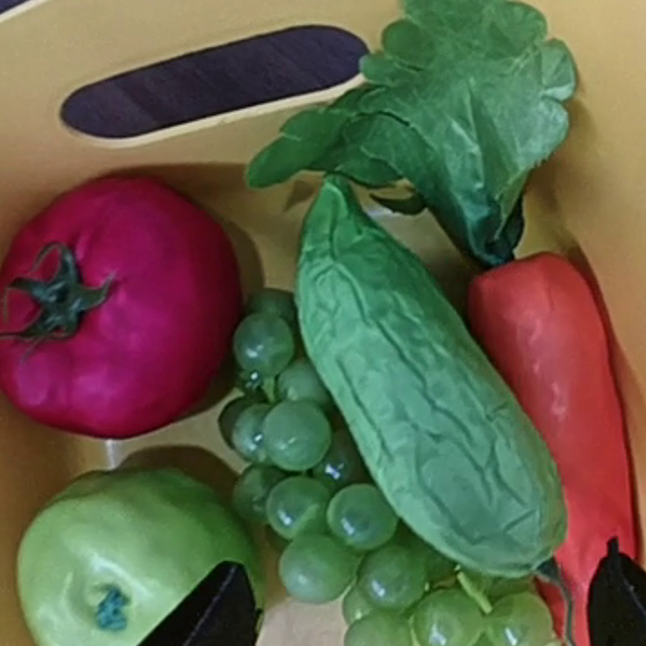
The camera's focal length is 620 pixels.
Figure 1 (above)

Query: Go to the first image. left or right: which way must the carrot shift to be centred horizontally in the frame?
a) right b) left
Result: b) left
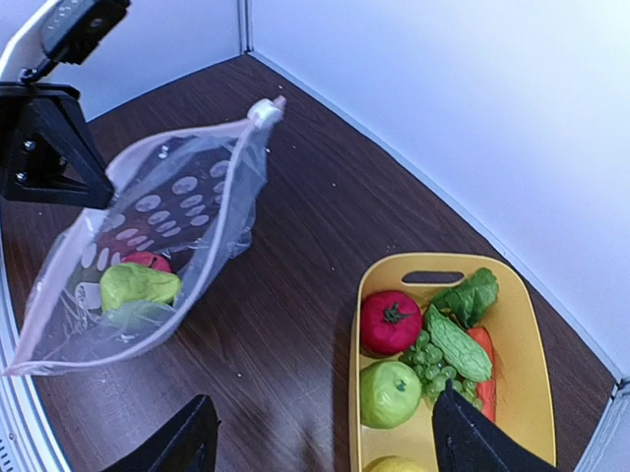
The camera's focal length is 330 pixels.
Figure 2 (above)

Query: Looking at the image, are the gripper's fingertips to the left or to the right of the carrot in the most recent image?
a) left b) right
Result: a) left
